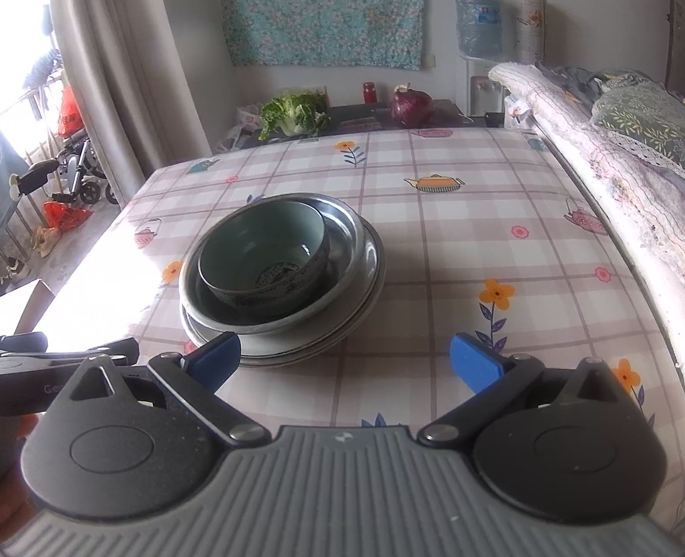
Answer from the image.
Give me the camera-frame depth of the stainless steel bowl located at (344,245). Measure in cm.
The camera is 27.6 centimeters from the stainless steel bowl located at (344,245).

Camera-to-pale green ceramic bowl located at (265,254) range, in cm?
Roughly 31.4 centimeters from the viewpoint.

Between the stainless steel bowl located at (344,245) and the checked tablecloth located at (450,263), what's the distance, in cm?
~11.2 centimeters

